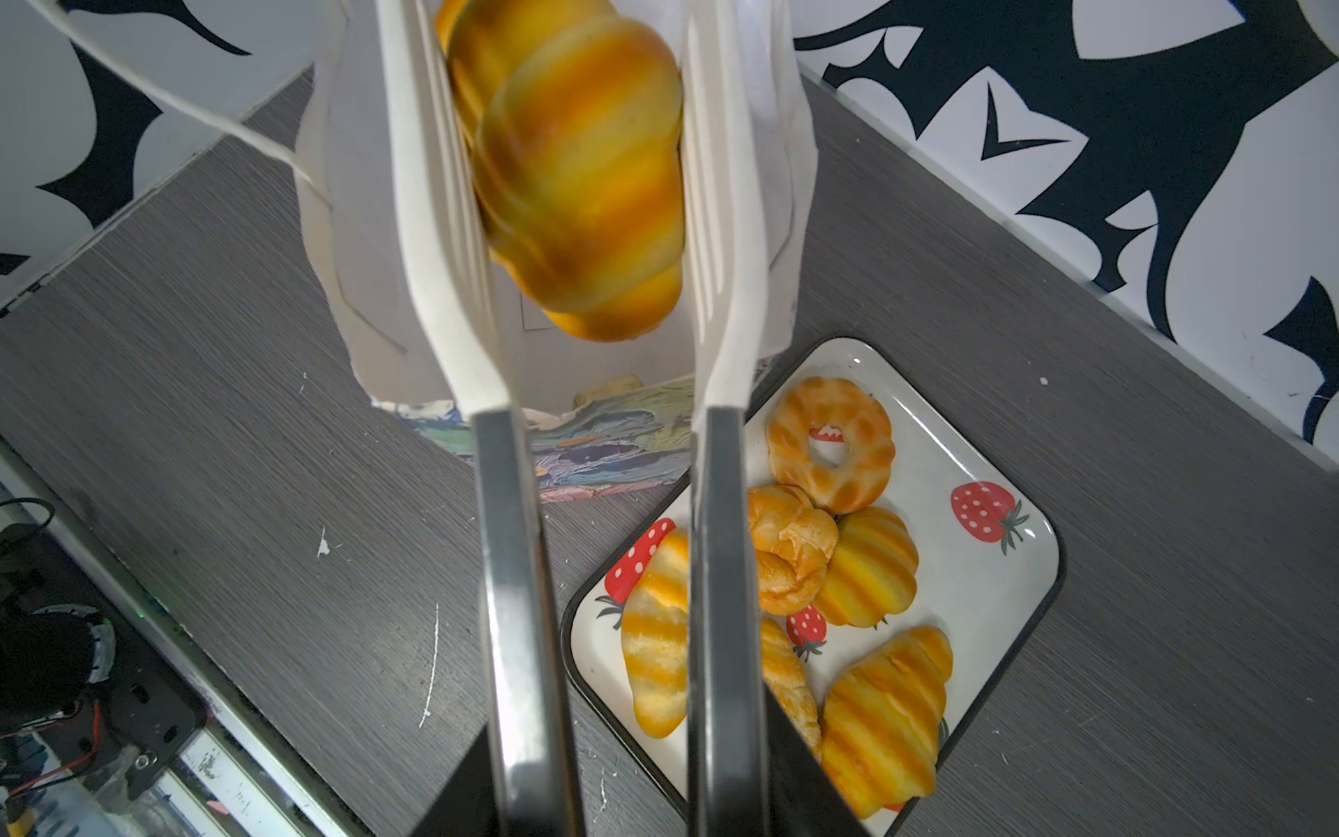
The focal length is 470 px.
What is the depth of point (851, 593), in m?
0.346
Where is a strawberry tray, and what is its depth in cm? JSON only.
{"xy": [992, 570], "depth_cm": 38.4}
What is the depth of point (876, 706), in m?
0.320
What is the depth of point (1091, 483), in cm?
40.7
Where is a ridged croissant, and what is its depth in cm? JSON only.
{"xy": [867, 588], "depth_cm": 34.3}
